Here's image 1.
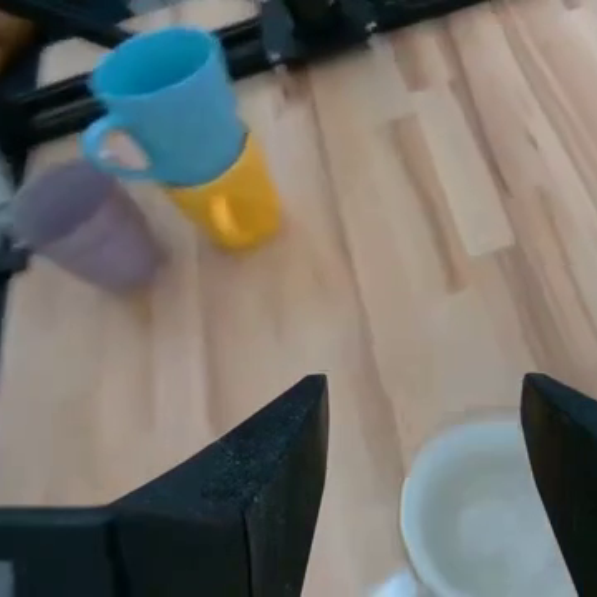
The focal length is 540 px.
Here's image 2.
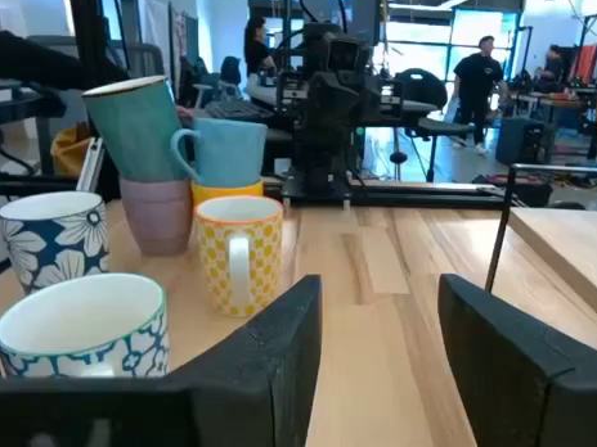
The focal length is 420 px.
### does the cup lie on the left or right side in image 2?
left

